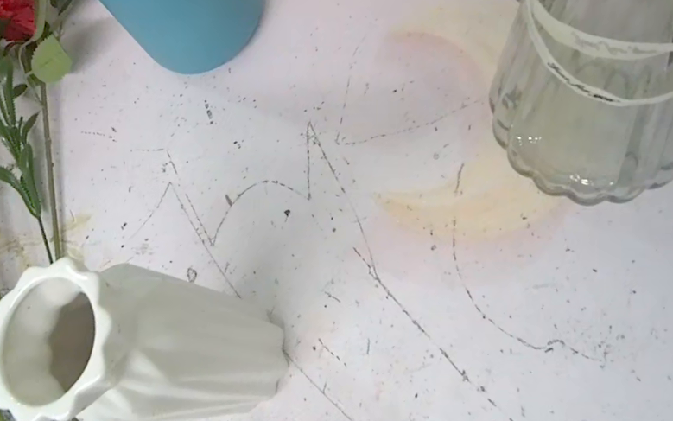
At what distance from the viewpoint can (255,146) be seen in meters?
0.396

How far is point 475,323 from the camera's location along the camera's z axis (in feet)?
1.108

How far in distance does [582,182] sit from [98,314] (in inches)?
9.22

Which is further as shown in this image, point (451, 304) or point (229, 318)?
point (451, 304)

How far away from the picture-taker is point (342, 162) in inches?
14.89

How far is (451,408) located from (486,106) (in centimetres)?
16.4

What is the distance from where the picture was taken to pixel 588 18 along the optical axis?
0.665 feet

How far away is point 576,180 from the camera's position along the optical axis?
30.2 cm

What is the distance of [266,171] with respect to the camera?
0.390 m

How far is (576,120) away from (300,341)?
19.5 cm

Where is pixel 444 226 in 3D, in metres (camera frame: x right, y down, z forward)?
(0.062, 0.006, 0.354)

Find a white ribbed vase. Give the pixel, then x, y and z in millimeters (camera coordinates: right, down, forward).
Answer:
(172, 340), at (-65, 46, 228)

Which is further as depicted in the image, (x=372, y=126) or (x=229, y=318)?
(x=372, y=126)

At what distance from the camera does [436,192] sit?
35.9cm

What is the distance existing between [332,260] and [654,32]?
0.217 meters

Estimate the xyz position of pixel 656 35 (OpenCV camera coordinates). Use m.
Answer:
(0.104, -0.055, 0.196)

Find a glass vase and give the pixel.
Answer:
(629, 62)

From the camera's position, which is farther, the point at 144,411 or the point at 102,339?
the point at 144,411

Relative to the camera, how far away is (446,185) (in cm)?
35.9
